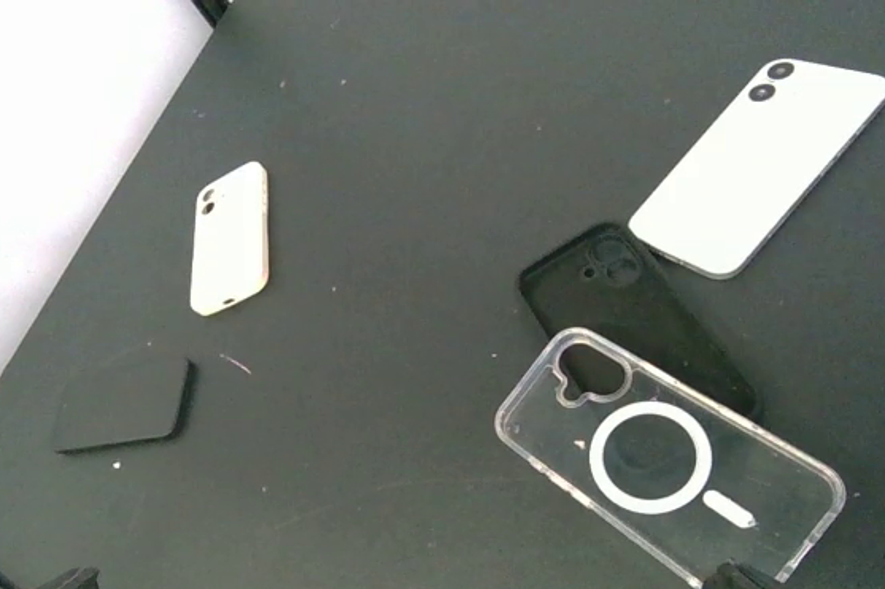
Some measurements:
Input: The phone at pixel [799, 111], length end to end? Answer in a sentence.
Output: Judging from the image, the phone at pixel [799, 111] is about 15cm long.
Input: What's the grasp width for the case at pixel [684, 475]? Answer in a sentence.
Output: To grasp the case at pixel [684, 475], the gripper must open about 8cm.
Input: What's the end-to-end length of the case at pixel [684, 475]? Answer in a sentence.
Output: From one end to the other, the case at pixel [684, 475] is roughly 16cm.
